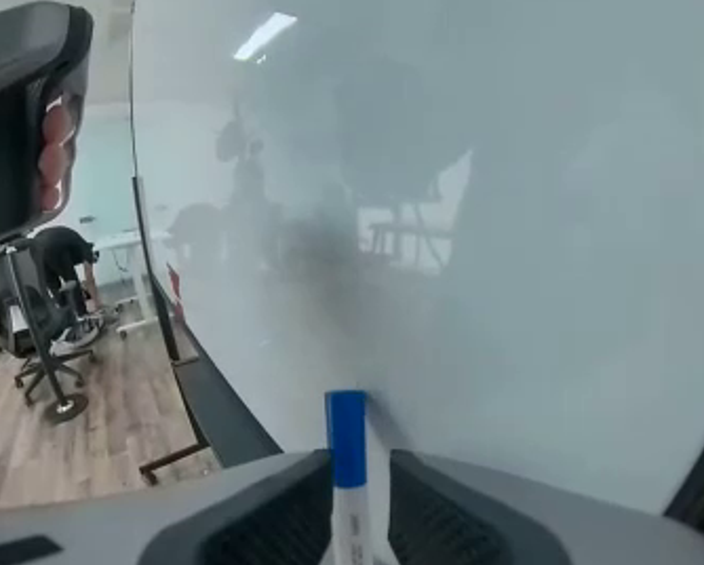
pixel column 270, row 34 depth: 154 millimeters
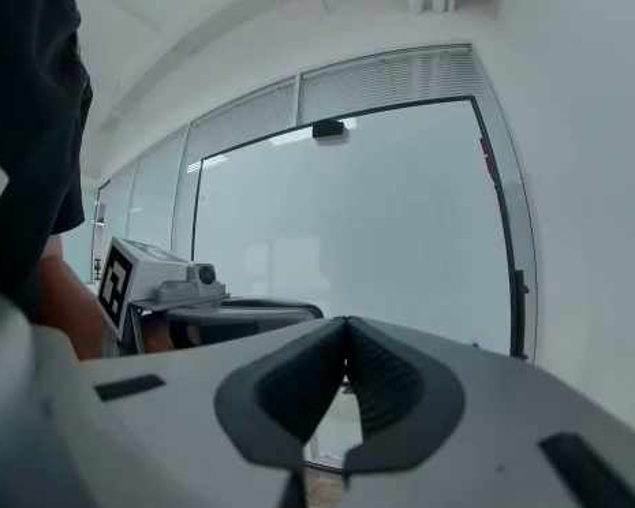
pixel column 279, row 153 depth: 741 millimeters
